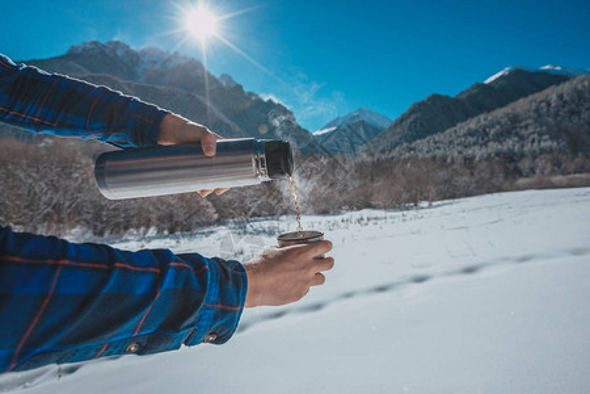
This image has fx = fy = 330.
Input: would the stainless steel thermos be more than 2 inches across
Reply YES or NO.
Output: YES
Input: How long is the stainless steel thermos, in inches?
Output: Somewhere around 11.9 inches.
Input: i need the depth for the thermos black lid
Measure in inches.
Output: 19.5 inches or so.
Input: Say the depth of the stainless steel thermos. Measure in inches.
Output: Close to 20.2 inches.
